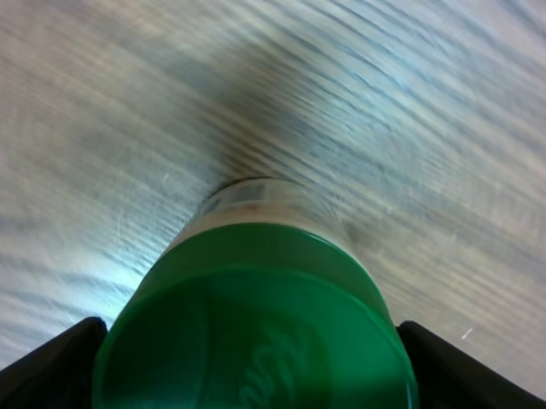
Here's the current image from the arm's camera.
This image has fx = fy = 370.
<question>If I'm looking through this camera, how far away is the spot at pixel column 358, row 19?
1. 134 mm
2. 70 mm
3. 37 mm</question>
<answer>1</answer>
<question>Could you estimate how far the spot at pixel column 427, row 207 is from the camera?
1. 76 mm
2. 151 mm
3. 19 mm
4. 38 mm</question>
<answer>2</answer>
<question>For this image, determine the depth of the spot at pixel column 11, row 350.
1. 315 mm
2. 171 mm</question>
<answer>2</answer>
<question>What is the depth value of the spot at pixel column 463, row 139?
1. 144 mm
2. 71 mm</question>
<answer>1</answer>
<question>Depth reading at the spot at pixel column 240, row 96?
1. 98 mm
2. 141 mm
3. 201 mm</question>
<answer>2</answer>
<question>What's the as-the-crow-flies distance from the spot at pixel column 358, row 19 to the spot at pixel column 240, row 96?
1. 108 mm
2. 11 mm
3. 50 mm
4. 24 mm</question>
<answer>3</answer>
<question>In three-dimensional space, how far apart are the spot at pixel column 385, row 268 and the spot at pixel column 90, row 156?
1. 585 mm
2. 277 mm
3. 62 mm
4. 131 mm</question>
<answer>4</answer>
